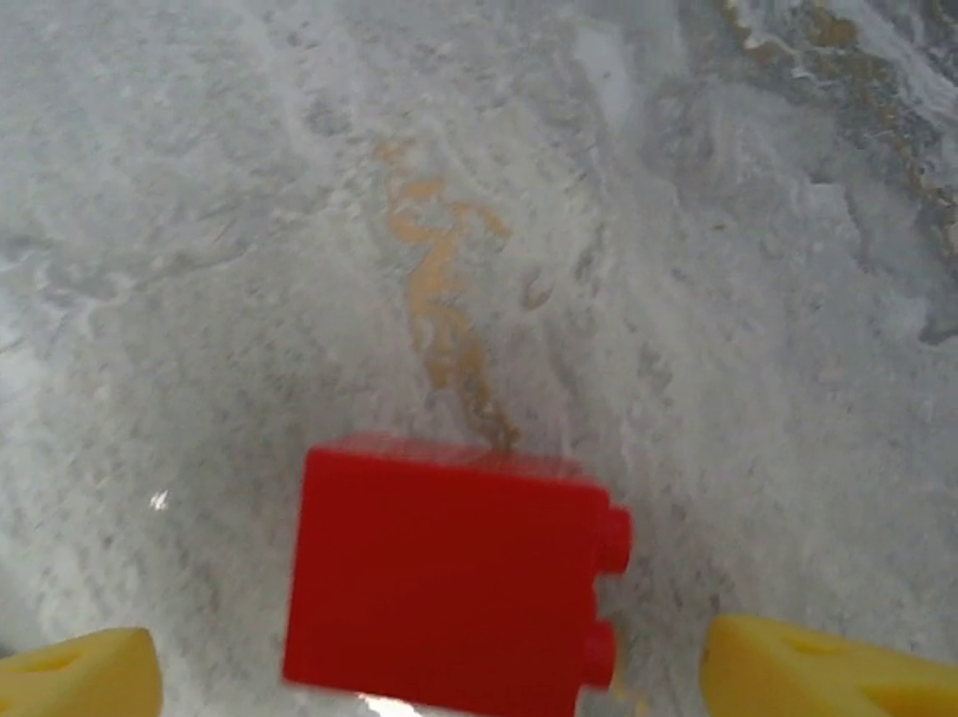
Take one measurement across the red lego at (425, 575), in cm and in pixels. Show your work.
Real size ≈ 3.8 cm
Edge pixels: (294, 556), (595, 600)
Apparent size = √((595 - 294)² + (600 - 556)²) = 304 px
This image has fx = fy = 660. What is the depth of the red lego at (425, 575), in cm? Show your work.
Depth = focal length × real size / apparent size = 660 × 3.8 / 304 = 8.2 cm
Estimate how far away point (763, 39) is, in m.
0.106
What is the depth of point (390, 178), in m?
0.114
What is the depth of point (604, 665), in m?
0.083
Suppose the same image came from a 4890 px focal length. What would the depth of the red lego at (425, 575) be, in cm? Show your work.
Depth = focal length × real size / apparent size = 4890 × 3.8 / 304 = 61.1 cm
